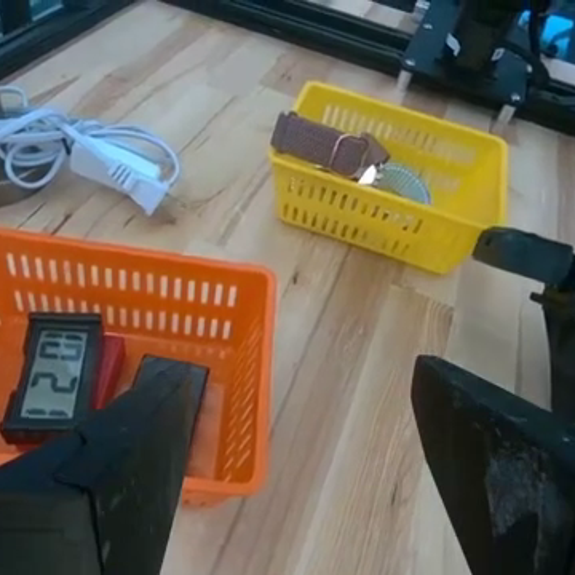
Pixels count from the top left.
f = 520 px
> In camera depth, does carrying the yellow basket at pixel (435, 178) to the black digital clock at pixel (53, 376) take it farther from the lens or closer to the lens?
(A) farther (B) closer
B
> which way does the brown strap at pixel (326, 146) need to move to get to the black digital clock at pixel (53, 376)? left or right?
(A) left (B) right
A
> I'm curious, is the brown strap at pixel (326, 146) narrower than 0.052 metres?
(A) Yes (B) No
A
